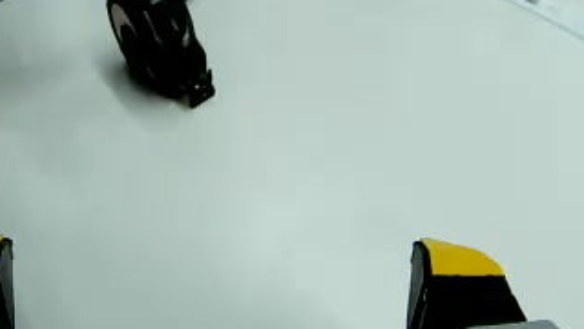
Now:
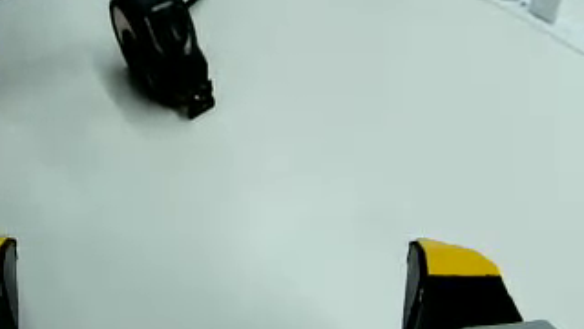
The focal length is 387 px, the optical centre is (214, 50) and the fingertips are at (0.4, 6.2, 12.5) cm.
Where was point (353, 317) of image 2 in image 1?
[355, 312]
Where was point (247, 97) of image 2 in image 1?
[245, 86]
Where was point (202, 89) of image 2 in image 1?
[202, 79]
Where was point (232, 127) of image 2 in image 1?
[232, 114]
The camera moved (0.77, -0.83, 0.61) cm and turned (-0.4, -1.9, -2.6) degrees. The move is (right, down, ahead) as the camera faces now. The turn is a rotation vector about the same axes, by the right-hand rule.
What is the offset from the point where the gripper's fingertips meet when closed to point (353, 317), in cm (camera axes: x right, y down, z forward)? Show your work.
Same point in image 1: (355, 312)
Lens distortion: too large to triangulate
Depth ≈ 14.6 cm
Right of the camera ≈ 6.7 cm
Down from the camera ≈ 12.9 cm
Offset = (right, down, depth) - fingertips = (6.7, 12.9, 14.6) - (0.4, 6.2, 12.5) = (6.3, 6.7, 2.1) cm
Between the fingers? no
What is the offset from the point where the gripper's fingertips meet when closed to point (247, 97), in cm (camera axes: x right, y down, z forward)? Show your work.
Same point in image 1: (245, 86)
Lens distortion: small
Without the rotation = (245, 86) rotated by (0.4, 1.9, 2.6) degrees = (256, 85)
Parallax in y = 85 - 97 = -12 px
Pixels from centre = 85 - 50 = 35 px
Depth = (focal length · move down - pixels from centre · move ahead) / parallax = (387 · (-0.83) - 35 · 0.61) / (-12) = (-321.21 - 21.35) / (-12) = -342.56 / (-12) = 28.5 cm
Right of the camera = (x - centre x) · depth / focal length = (247 - 214) · 28.5 / 387 = 2.4 cm
Down from the camera = (y - centre y) · depth / focal length = (97 - 50) · 28.5 / 387 = 3.5 cm
Offset = (right, down, depth) - fingertips = (2.4, 3.5, 28.5) - (0.4, 6.2, 12.5) = (2.0, -2.7, 16.0) cm
Between the fingers? no
